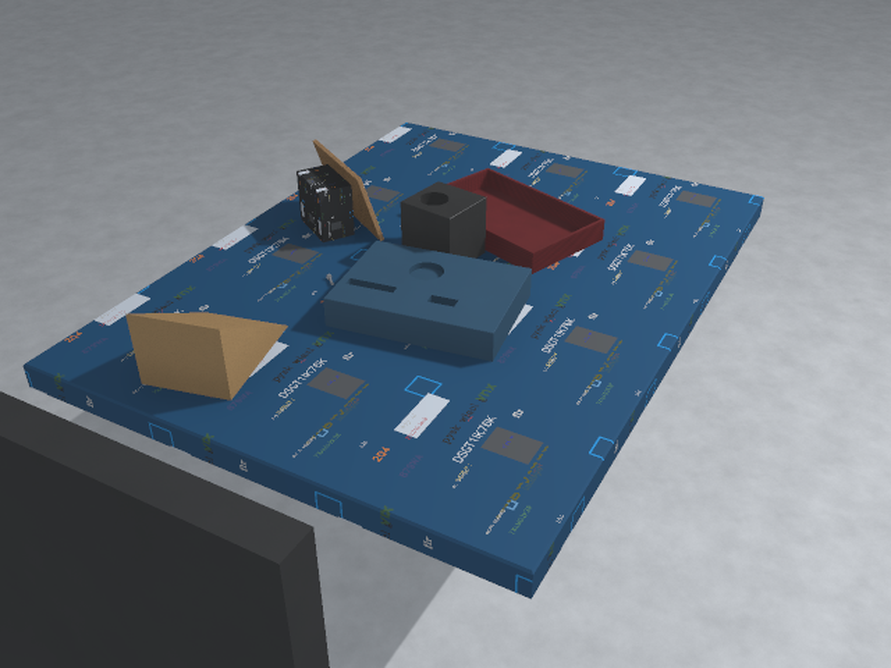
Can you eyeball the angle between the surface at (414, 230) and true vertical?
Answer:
0°
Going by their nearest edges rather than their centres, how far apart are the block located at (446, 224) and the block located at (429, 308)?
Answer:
0.7 centimetres
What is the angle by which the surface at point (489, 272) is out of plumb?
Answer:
90°
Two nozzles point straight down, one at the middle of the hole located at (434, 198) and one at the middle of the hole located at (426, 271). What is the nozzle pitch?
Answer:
9.3 centimetres
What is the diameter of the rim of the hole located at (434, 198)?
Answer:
3.3 centimetres
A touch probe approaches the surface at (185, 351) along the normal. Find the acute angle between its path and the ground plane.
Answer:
0°
